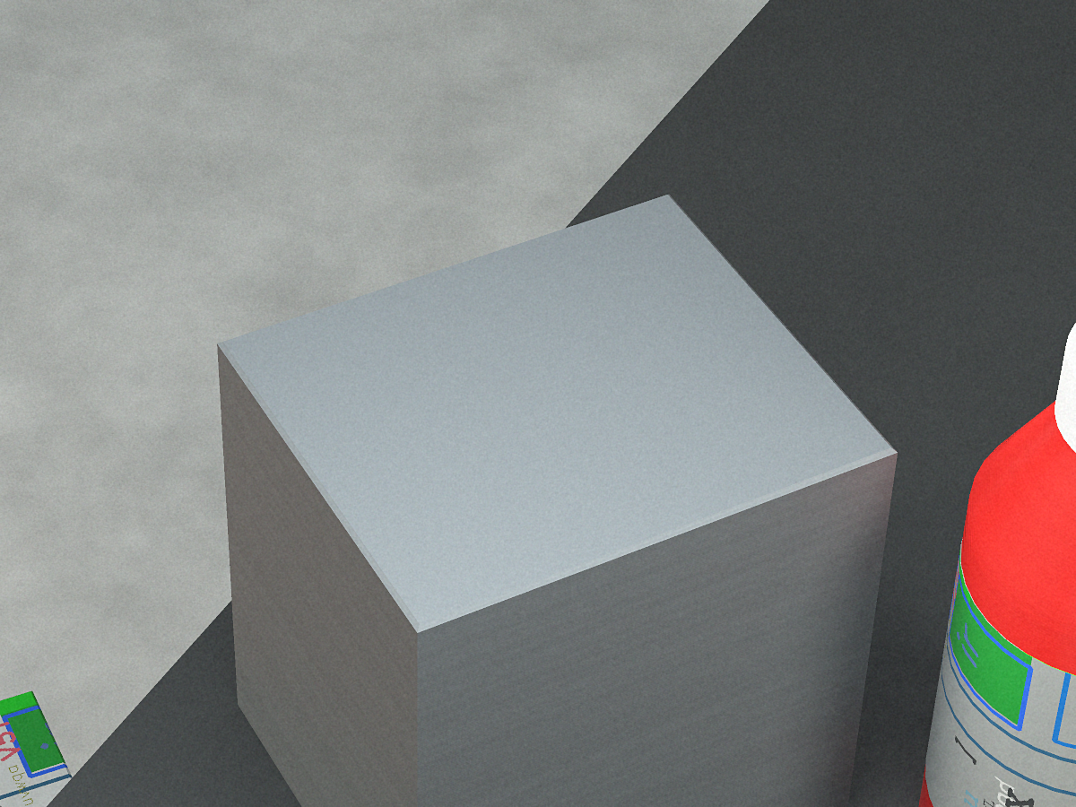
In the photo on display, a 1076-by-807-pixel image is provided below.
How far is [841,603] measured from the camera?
54.8 cm

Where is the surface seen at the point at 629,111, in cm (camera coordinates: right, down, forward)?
(4.3, -13.9, 153.6)

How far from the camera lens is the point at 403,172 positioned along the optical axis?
1.498 meters

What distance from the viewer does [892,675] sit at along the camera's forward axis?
617 millimetres

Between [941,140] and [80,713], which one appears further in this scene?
[80,713]

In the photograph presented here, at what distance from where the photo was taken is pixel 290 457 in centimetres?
52.7

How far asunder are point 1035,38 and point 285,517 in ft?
0.975

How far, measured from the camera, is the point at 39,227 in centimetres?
146.3

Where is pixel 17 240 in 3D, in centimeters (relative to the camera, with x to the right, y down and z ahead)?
(-23.5, -7.3, 145.5)

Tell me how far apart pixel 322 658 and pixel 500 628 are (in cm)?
5.2

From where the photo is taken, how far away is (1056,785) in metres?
0.542

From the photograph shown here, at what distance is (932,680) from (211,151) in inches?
36.78

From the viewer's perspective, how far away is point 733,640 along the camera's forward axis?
0.539 metres

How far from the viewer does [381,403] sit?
533mm

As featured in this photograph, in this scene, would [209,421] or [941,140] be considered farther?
[209,421]

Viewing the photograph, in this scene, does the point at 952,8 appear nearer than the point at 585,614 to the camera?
No

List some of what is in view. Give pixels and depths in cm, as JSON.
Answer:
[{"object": "box", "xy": [553, 535], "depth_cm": 51.1}]
